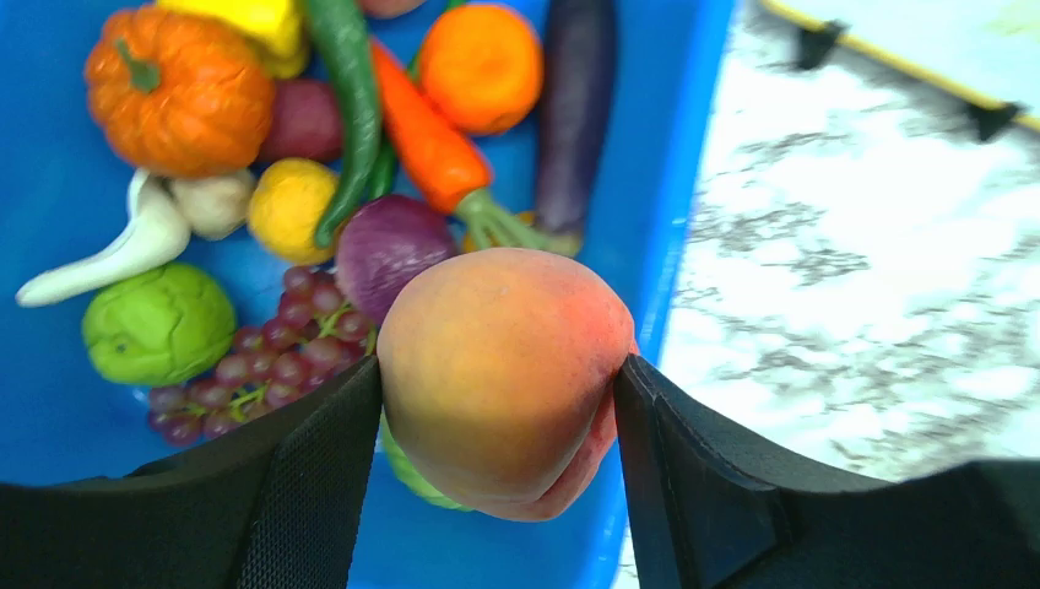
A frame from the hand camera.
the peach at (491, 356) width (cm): 6.2
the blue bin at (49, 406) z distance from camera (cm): 25.7
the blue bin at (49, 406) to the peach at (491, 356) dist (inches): 10.5
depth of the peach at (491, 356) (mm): 120
